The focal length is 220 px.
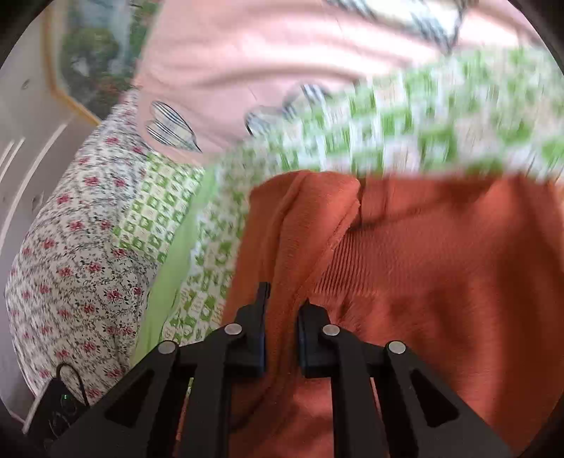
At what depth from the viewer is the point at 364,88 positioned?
0.222 m

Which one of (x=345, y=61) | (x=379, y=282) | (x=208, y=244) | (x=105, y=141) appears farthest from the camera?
(x=105, y=141)

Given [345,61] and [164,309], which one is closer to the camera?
[345,61]

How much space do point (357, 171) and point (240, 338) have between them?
192mm

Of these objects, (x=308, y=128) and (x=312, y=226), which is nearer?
(x=312, y=226)

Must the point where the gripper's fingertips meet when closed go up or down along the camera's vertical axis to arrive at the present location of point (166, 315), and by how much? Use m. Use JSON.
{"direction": "down", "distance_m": 0.149}

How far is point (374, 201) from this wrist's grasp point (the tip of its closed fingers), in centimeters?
10.3

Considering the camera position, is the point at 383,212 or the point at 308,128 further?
the point at 308,128

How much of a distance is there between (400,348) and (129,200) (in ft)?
2.495

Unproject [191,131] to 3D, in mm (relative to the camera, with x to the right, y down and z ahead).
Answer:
(-215, -251, 461)

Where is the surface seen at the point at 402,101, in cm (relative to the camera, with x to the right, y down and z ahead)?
(13.5, -14.5, 17.9)

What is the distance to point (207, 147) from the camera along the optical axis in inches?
20.16

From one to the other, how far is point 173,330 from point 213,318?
0.482 feet

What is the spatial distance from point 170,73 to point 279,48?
0.226m

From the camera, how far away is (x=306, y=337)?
78 mm

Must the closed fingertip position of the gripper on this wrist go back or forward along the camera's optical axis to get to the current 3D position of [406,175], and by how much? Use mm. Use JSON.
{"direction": "forward", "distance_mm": 31}

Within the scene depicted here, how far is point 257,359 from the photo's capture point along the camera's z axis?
6.8cm

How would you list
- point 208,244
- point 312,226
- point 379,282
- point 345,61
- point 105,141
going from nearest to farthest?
point 312,226 < point 379,282 < point 345,61 < point 208,244 < point 105,141

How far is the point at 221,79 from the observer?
0.287 metres

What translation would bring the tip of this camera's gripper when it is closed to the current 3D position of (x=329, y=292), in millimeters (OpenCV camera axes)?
(36, 9, 28)

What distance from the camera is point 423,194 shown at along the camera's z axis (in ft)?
0.435

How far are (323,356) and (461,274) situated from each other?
100mm

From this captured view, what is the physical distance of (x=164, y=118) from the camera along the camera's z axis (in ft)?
1.436

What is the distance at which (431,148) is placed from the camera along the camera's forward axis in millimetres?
147

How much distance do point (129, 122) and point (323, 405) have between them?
0.881 metres

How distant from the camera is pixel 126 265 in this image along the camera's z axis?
0.576 metres

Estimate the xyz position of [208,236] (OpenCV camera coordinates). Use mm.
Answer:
(-139, 7, 411)
